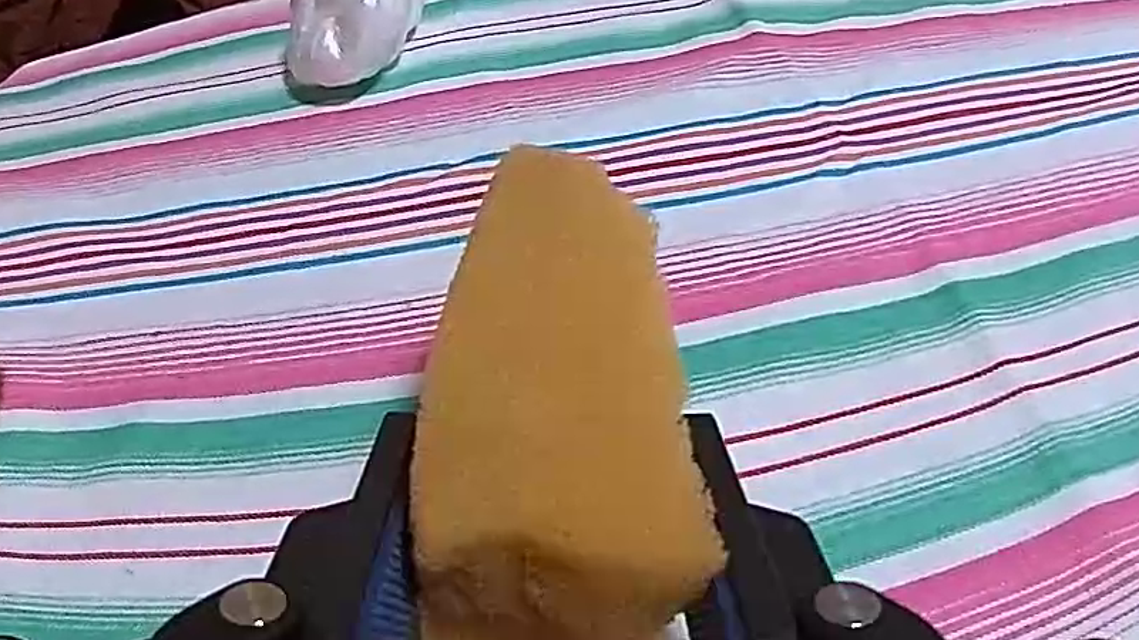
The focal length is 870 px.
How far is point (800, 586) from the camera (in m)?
0.080
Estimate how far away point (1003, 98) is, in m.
0.233
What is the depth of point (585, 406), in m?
0.098
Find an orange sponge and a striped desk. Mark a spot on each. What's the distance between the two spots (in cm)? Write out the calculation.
Orange sponge: at (560, 423), depth ≈ 9.6 cm
Striped desk: at (1065, 209), depth ≈ 19.3 cm
Difference across the image ≈ 13.2 cm
Depth difference = 19.3 − 9.6 = 9.7 cm
Total distance = √(difference across the image² + depth difference²) = √(13.2² + 9.7²) = 16.4 cm
